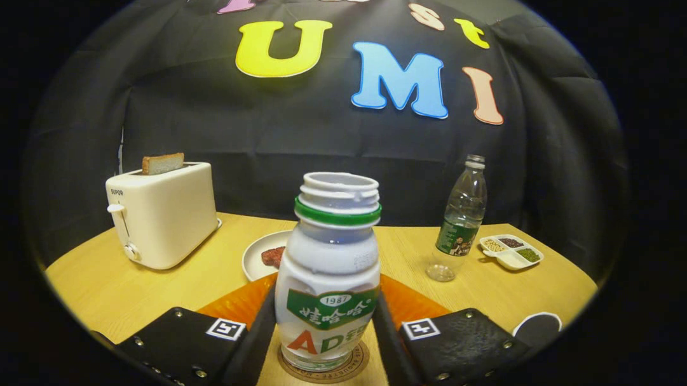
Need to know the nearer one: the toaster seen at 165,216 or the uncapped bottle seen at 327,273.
uncapped bottle
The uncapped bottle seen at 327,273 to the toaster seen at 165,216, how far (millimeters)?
274
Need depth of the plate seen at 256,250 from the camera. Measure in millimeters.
314
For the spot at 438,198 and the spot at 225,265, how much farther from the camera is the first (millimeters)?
323
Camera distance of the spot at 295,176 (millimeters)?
539
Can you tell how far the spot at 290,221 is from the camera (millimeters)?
520
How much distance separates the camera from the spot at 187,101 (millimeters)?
442
